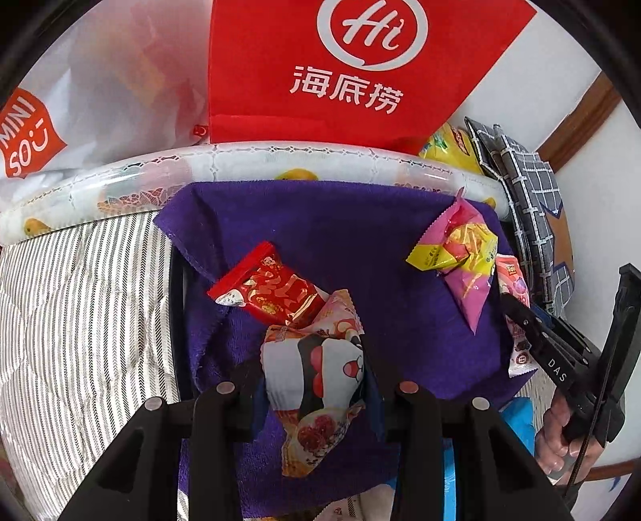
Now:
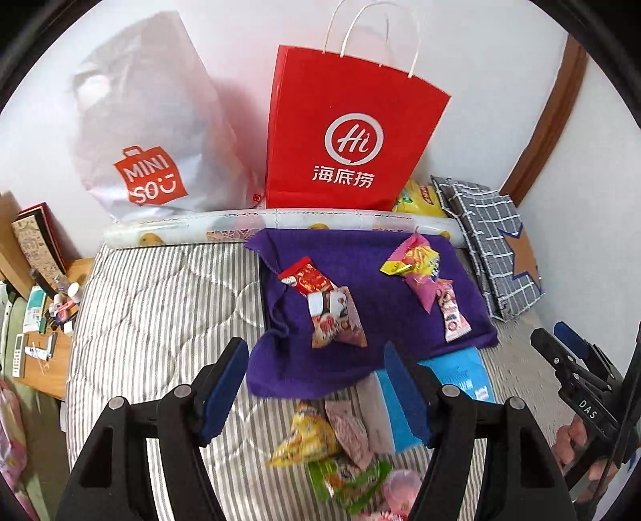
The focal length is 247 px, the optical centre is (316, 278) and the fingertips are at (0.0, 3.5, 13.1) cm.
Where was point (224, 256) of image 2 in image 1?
[133, 239]
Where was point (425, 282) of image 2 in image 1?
[478, 287]
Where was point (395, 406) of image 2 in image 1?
out of view
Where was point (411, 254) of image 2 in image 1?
[459, 236]
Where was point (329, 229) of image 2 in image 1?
[317, 180]
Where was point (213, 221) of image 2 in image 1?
[105, 181]
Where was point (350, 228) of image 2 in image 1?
[355, 179]
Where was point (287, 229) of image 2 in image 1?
[234, 181]
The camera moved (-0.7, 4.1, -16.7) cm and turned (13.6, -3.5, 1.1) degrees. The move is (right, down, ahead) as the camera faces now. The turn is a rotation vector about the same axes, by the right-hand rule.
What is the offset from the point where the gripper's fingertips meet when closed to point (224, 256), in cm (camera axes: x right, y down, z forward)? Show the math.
In image 1: (133, 239)
Lens distortion: too large to triangulate
Depth by eye ≈ 33.5 cm
Right of the camera ≈ -13.1 cm
Down from the camera ≈ -3.2 cm
From the fingertips = (right, down, depth) − fingertips = (-13.1, -3.2, 33.5) − (0.0, 3.5, 13.1) = (-13.1, -6.7, 20.4) cm
Between the fingers? no
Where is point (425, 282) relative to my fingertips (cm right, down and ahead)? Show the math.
In image 1: (478, 287)
Lens distortion: too large to triangulate
Depth by eye ≈ 32.4 cm
Right of the camera ≈ 15.3 cm
Down from the camera ≈ 0.6 cm
From the fingertips = (right, down, depth) − fingertips = (15.3, 0.6, 32.4) − (0.0, 3.5, 13.1) = (15.3, -2.9, 19.3) cm
Between the fingers? no
